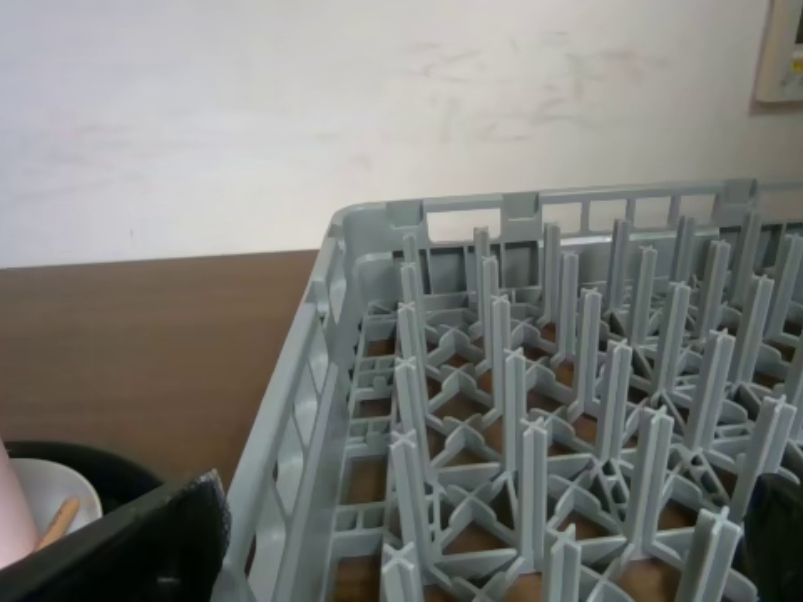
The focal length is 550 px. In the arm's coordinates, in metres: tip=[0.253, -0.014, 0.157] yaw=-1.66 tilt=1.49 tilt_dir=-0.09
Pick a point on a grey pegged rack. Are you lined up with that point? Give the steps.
Grey pegged rack: pixel (624, 437)
Spot straight below the gripper: below the image
Gap right in the image ≈ 0.075 m
Gap up in the image ≈ 0.177 m
Image right, in the arm's axes = (cos(yaw), sin(yaw)) = (cos(-1.66), sin(-1.66)) = (-0.089, -0.996)
Image up, in the arm's axes = (-sin(yaw), cos(yaw)) = (0.996, -0.089)
Move = gap right * image right + gap up * image up = 0.075 * (-0.089, -0.996) + 0.177 * (0.996, -0.089) = (0.170, -0.090) m
Goal = tip + move = (0.253, -0.014) + (0.170, -0.090) = (0.423, -0.104) m
Distance to move = sqrt(0.170^2 + (-0.090)^2) = 0.192 m
Lined up (within 0.02 m)? 0.192 >= 0.02, so no
